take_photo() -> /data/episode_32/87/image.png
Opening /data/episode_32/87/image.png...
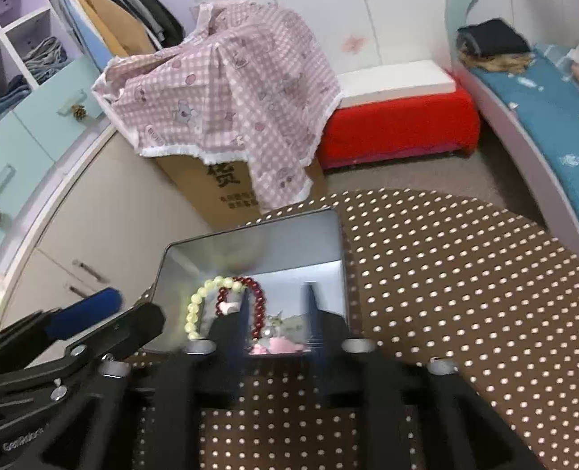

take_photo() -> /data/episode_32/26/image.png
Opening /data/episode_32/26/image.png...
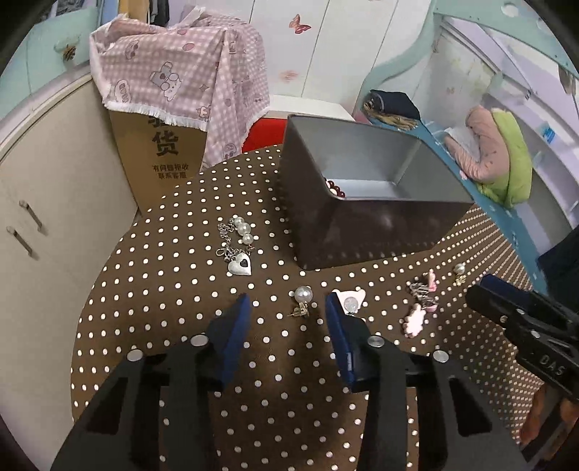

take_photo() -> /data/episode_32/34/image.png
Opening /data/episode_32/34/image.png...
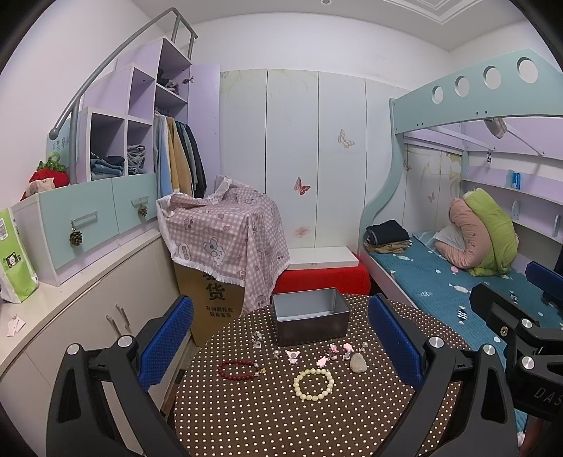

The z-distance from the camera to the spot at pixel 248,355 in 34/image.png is 36.6 centimetres.
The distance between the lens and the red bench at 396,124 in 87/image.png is 103.3 centimetres.
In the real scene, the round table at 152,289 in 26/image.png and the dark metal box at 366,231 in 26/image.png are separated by 14.1 centimetres, point to point.
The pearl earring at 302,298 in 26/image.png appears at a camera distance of 13.4 centimetres.
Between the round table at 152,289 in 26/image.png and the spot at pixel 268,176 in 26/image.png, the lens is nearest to the round table at 152,289 in 26/image.png.
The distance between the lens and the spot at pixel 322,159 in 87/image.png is 123.4 centimetres.
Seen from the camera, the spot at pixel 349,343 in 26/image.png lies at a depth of 7.6 centimetres.
